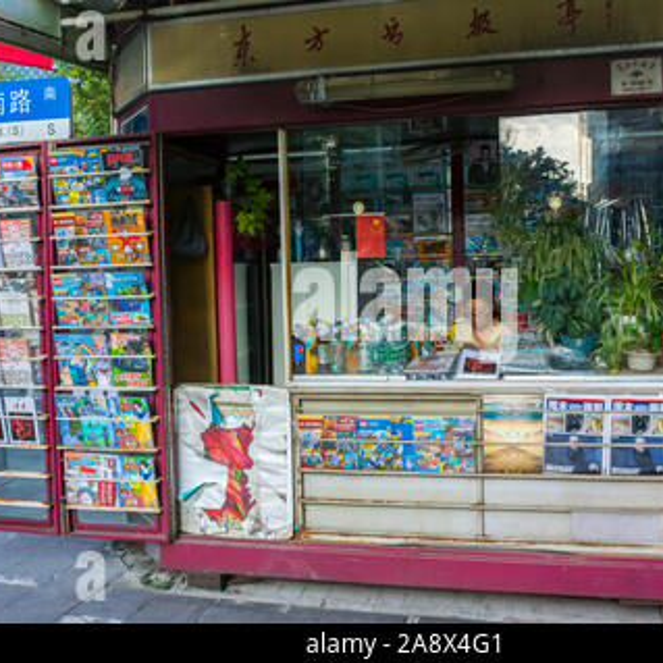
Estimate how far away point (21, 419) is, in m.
4.344
